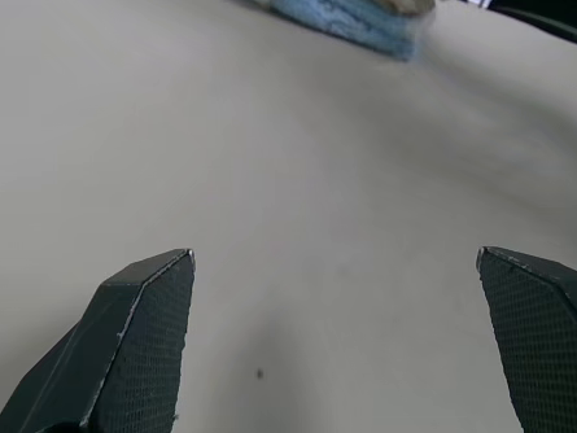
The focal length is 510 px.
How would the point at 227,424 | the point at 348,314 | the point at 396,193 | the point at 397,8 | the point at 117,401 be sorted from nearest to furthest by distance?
the point at 117,401, the point at 227,424, the point at 348,314, the point at 396,193, the point at 397,8

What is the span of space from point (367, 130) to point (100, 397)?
229mm

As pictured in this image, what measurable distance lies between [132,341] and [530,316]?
0.205 ft

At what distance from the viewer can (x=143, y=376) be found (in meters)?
0.073

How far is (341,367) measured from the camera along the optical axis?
0.474 ft

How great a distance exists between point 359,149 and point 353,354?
12.5 cm

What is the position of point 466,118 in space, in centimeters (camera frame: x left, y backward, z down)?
(-11.1, -31.9, -6.1)

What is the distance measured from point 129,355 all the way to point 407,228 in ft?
0.510

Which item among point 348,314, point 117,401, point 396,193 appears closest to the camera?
point 117,401

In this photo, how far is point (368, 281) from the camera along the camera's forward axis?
0.578 feet

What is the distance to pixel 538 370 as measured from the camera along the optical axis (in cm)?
7.9

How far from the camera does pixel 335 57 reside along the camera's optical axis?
34.5 cm

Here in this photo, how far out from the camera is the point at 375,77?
33.6 cm

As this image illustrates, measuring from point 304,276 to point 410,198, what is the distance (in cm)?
7.9

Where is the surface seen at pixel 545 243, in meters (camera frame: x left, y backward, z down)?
(-0.116, -0.227, 0.012)

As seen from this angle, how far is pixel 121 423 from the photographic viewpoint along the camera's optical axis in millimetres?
65

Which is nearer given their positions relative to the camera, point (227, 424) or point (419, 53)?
point (227, 424)

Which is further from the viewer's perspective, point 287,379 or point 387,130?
point 387,130

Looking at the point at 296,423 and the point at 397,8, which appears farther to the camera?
the point at 397,8

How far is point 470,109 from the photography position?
332mm

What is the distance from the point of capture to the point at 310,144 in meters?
0.240

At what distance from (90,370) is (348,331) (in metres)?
0.104

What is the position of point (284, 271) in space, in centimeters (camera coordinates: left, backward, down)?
(0.1, -16.9, 1.8)
